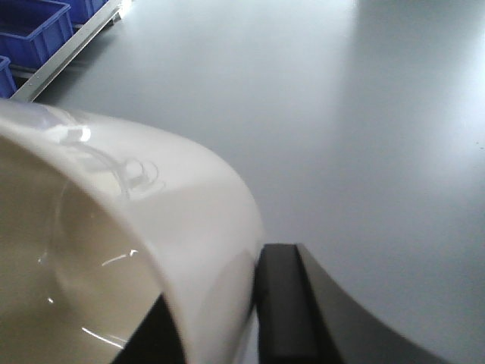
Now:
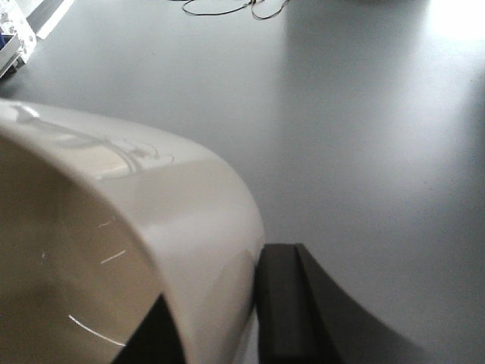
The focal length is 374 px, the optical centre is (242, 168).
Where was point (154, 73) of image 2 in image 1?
[232, 34]
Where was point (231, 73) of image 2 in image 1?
[302, 39]
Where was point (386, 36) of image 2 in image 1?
[459, 17]
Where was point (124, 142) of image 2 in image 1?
moved
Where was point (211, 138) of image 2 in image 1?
[278, 91]
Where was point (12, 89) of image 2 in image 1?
[108, 39]
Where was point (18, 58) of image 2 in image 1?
[116, 14]
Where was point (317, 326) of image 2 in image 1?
on the gripper
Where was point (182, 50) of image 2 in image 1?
[258, 16]
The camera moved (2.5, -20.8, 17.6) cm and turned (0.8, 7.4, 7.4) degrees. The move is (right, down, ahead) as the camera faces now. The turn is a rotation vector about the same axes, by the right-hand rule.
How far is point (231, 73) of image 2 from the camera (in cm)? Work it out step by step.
In image 1: (302, 39)
Lens distortion: small
With the camera's turn undone = (302, 39) rotated by (-0.8, -7.4, -7.4) degrees = (237, 43)
Parallax in y = 43 − 73 = -30 px
Pixels from centre = 43 − 168 = -125 px
Depth = (focal length × move down − pixels from centre × move ahead) / parallax = (374 × (-20.8) − (-125) × 17.6) / (-30) = (-7779.2 − (-2200)) / (-30) = -5579.2 / (-30) = 186.0 cm
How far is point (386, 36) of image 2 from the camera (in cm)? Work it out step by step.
In image 1: (459, 17)
Lens distortion: small
With the camera's turn undone = (459, 17) rotated by (-0.8, -7.4, -7.4) degrees = (379, 10)
Parallax in y = 10 − 36 = -26 px
Pixels from centre = 10 − 168 = -158 px
Depth = (focal length × move down − pixels from centre × move ahead) / parallax = (374 × (-20.8) − (-158) × 17.6) / (-26) = (-7779.2 − (-2780.8)) / (-26) = -4998.4 / (-26) = 192.2 cm
